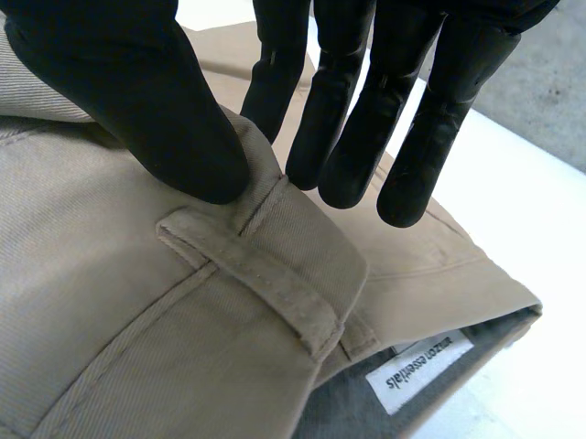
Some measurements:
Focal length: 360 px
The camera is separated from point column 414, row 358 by 17 centimeters.
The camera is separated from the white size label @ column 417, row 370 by 16 centimeters.
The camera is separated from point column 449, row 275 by 20 centimeters.
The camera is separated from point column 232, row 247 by 11 centimeters.
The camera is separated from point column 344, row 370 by 15 centimeters.
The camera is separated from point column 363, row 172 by 12 centimeters.
